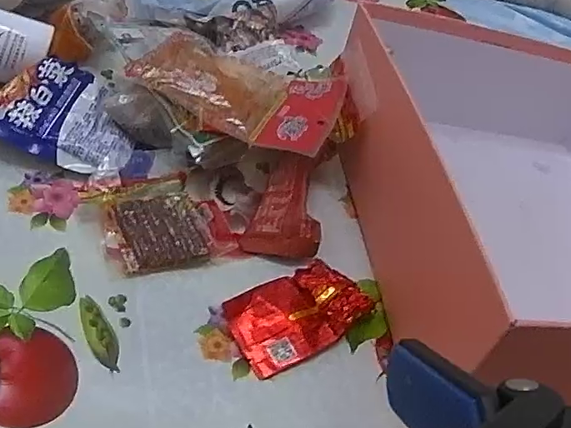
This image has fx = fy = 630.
Can you see whether the deep orange box or the red foil packet near (288, 318) is farther from the camera?

deep orange box

What's the actual width across the red foil packet near (288, 318)? [m] Just the number.

0.055

